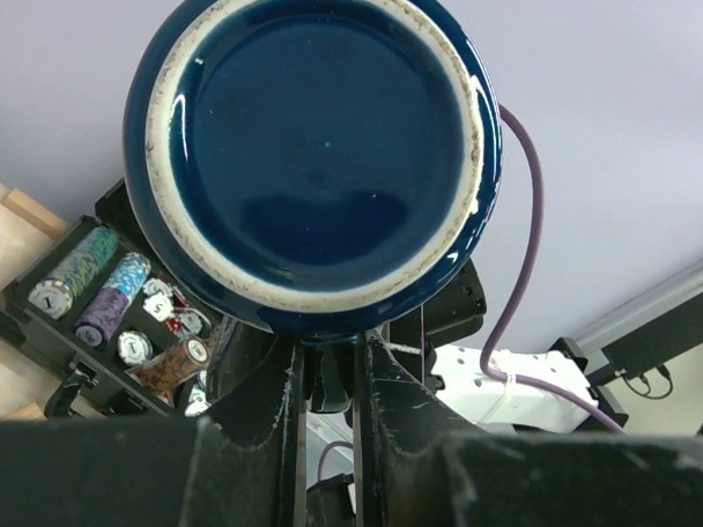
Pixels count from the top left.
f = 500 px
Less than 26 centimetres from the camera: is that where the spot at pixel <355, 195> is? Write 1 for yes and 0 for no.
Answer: 1
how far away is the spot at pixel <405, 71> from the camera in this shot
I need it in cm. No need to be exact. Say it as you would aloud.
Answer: eleven centimetres
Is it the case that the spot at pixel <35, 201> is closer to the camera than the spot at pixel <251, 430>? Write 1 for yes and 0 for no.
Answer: 0
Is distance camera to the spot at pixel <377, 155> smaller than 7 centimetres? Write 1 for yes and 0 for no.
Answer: 0
